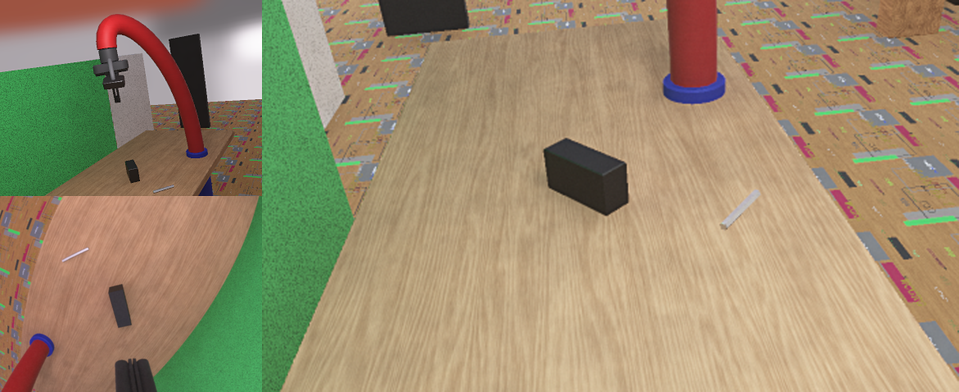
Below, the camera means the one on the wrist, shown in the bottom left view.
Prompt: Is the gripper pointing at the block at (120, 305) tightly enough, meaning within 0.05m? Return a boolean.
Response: false

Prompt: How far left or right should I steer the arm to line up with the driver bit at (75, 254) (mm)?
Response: For the fingers to line up with the driver bit at (75, 254), the hand should shift 99mm left.

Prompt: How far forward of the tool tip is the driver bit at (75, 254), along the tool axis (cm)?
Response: The axial distance from the jaws to the driver bit at (75, 254) is 29.9cm.

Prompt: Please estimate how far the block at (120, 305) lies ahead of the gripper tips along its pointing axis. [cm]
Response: The along-axis distance from the fingertips to the block at (120, 305) works out to 25.4cm.

